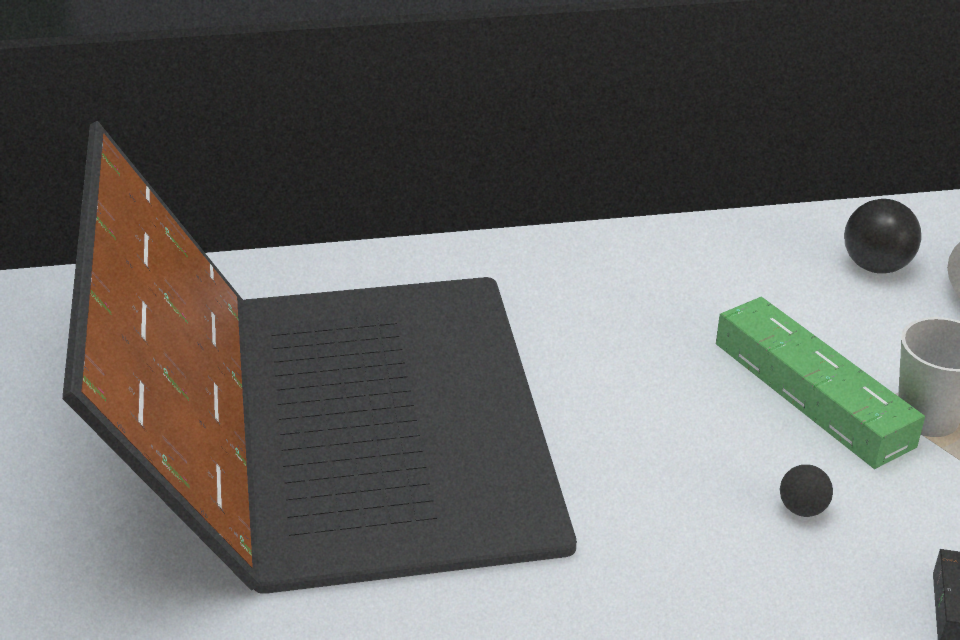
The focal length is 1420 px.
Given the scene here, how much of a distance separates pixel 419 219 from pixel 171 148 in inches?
11.54

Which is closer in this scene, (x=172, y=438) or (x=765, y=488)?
(x=172, y=438)

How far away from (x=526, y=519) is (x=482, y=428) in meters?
0.11

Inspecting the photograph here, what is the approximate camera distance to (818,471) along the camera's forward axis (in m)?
1.07

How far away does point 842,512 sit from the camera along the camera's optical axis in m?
1.09

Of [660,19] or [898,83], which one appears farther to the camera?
[898,83]

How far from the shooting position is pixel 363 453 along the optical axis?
44.29 inches

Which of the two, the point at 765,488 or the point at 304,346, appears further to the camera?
the point at 304,346

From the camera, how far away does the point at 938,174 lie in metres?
1.73

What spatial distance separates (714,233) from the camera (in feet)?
4.61

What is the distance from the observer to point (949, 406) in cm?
113.8

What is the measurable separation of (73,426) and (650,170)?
0.77 meters

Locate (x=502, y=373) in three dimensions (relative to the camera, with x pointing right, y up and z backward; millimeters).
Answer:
(19, -46, -1209)

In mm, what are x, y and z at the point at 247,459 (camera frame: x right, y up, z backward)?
(-182, -109, -1111)

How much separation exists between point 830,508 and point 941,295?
325mm

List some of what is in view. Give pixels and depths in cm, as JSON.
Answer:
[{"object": "box", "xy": [820, 382], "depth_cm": 116.5}, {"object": "laptop", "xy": [305, 406], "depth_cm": 117.1}]

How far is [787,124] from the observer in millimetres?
1648

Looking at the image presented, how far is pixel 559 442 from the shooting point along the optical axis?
3.794 ft
